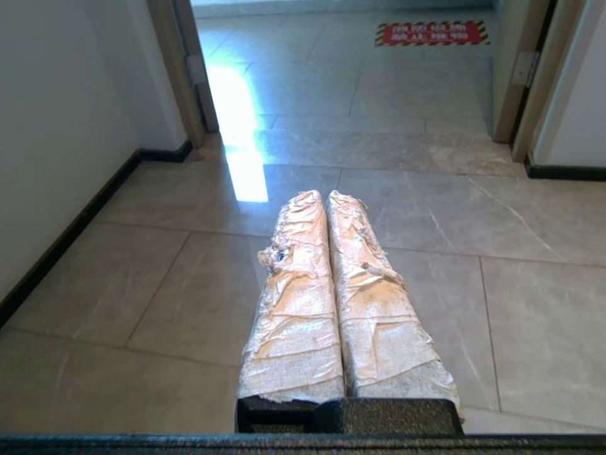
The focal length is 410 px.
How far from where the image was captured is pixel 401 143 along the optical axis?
1495 mm

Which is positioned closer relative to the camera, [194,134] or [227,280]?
[227,280]

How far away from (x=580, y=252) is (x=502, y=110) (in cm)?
55.5

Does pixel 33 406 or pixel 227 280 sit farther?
pixel 227 280

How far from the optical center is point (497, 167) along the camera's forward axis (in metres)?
1.34

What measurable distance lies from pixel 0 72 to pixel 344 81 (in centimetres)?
139.0

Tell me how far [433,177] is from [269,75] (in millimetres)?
1140

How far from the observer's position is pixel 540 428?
74.5cm

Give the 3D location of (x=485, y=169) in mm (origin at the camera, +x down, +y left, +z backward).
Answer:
(-188, -586, -1341)

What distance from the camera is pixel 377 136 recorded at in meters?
1.54

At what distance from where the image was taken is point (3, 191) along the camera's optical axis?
0.99 metres

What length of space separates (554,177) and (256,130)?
1.06 metres

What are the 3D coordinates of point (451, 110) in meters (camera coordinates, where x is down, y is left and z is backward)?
(-0.466, -0.588, -1.652)

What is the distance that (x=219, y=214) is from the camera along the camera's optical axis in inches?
49.88

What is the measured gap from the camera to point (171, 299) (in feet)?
3.38

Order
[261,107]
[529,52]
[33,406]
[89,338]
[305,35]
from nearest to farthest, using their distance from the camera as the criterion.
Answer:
[33,406], [89,338], [529,52], [261,107], [305,35]

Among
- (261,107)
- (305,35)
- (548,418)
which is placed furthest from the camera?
(305,35)

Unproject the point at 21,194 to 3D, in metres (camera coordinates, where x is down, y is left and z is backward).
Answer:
(-0.087, 0.742, -1.044)

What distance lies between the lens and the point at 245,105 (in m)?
1.85

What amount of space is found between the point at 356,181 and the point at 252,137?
1.669ft

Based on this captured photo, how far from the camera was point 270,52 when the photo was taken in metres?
2.35

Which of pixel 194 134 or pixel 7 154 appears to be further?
pixel 194 134

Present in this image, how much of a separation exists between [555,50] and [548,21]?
0.369 feet
